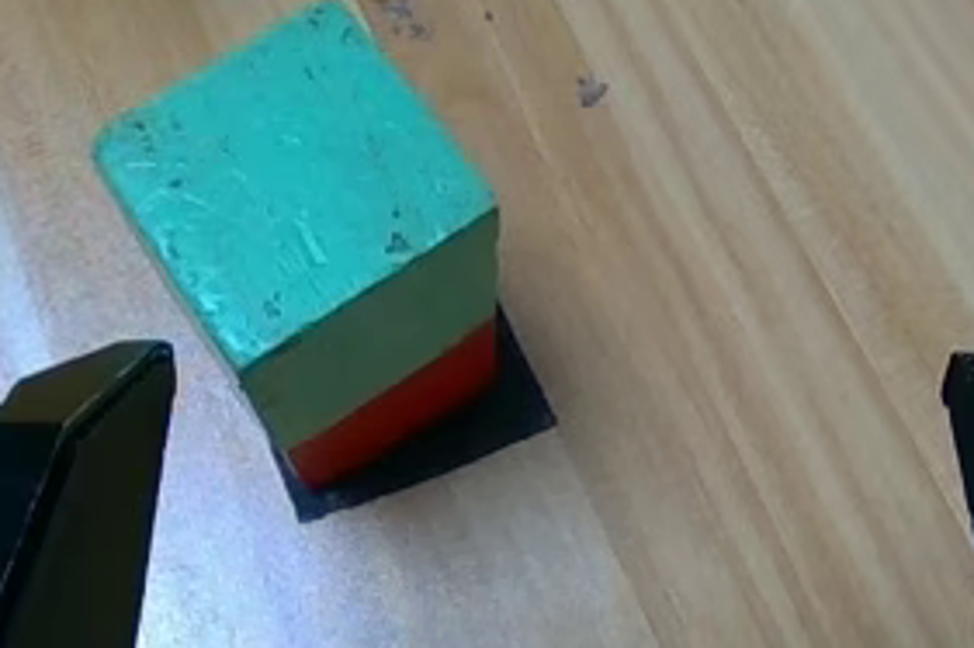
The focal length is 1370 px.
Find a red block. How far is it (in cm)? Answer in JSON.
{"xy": [393, 407], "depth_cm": 23.0}
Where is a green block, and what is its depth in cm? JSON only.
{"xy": [299, 223], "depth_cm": 18.2}
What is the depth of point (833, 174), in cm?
27.3
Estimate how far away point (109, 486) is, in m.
0.108
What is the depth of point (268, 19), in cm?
28.9
